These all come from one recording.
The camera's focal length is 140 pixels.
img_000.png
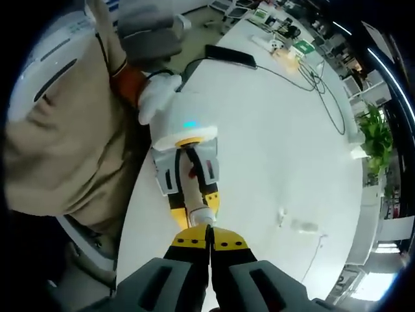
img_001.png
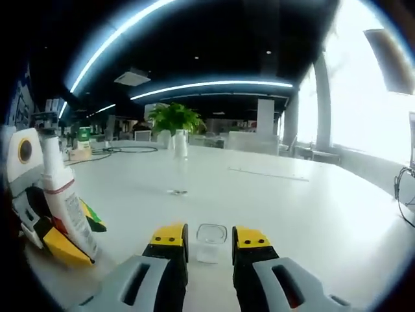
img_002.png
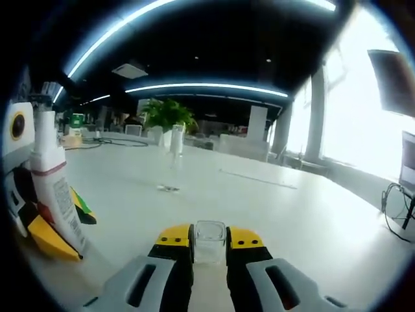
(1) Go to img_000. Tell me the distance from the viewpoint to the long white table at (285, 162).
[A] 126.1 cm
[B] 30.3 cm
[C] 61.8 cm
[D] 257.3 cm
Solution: [B] 30.3 cm
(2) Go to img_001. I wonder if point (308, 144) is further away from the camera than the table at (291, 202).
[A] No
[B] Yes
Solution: [B] Yes
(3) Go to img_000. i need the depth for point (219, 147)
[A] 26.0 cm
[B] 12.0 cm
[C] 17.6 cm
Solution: [A] 26.0 cm
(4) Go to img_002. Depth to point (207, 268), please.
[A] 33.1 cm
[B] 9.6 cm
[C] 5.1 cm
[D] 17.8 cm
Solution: [B] 9.6 cm
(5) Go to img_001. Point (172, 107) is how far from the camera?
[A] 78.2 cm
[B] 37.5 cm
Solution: [A] 78.2 cm
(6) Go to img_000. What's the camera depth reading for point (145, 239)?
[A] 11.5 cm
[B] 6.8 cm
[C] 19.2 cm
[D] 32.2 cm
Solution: [C] 19.2 cm
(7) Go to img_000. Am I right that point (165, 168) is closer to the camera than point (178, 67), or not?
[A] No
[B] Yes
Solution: [B] Yes
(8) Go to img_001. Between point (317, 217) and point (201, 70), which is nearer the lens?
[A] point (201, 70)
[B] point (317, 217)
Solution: [B] point (317, 217)
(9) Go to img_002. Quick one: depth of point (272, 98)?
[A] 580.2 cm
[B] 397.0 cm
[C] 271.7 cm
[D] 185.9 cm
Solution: [B] 397.0 cm
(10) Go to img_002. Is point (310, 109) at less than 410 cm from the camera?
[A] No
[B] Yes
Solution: [B] Yes
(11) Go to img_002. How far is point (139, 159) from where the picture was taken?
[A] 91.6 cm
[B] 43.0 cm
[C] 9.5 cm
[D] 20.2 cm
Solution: [B] 43.0 cm
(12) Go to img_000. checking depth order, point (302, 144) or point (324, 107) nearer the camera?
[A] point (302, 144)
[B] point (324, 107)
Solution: [A] point (302, 144)
